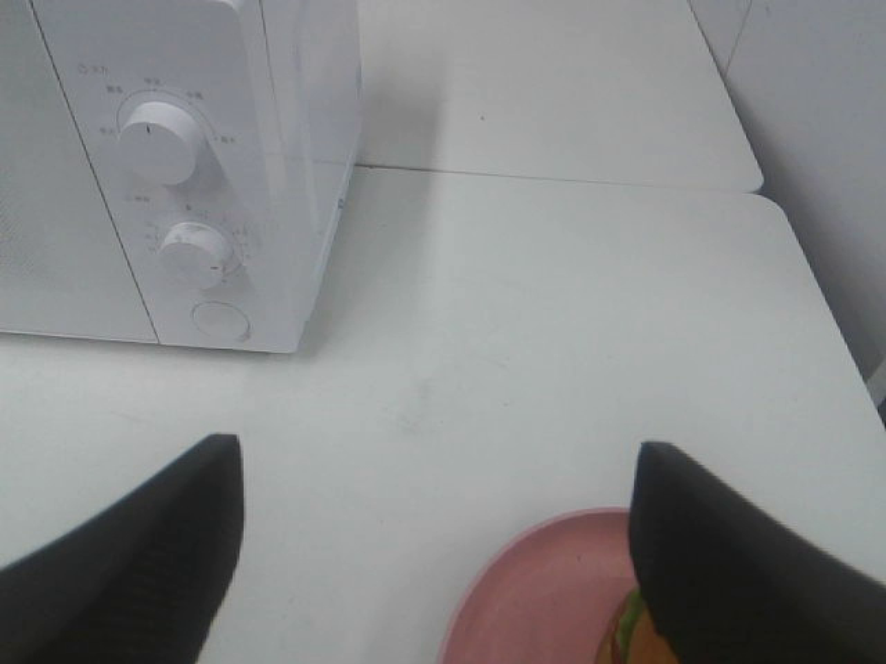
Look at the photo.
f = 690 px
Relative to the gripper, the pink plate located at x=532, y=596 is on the right.
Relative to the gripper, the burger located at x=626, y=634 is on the right.
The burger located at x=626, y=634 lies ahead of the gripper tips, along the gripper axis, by 13.5 centimeters.
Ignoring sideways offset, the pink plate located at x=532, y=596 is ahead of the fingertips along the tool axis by 18.3 centimeters.
